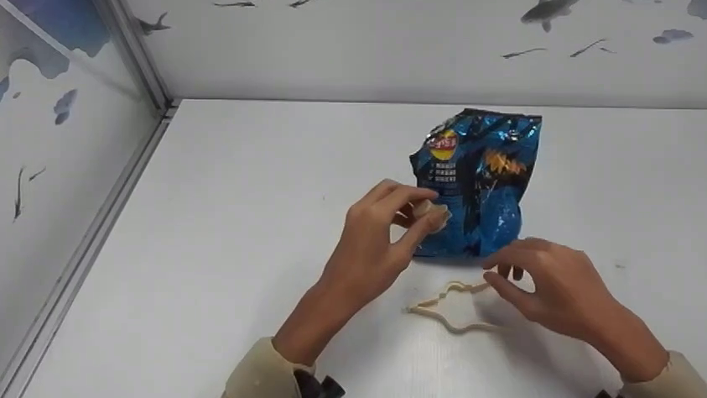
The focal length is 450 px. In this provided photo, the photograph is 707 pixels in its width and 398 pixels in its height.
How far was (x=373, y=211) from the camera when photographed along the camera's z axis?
455 millimetres

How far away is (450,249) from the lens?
0.592 m

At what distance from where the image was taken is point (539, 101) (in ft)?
2.733

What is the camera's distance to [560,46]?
73.8 cm

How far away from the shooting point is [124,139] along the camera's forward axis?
0.850m

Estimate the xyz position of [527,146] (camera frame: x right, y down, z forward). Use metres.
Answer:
(0.226, -0.068, 0.553)

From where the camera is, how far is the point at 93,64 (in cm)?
75.7

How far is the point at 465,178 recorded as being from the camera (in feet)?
1.868

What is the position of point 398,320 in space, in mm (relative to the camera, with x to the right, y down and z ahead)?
(59, 154, 579)

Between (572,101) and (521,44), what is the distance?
176mm

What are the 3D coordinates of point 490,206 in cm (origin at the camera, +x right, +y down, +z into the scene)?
(18.3, 1.0, 57.9)

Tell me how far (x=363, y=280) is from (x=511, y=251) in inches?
6.96

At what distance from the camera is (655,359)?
40.8cm

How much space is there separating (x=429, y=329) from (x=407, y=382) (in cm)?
6.6

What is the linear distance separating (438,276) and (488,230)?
0.091m

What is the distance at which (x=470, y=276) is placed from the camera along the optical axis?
588mm
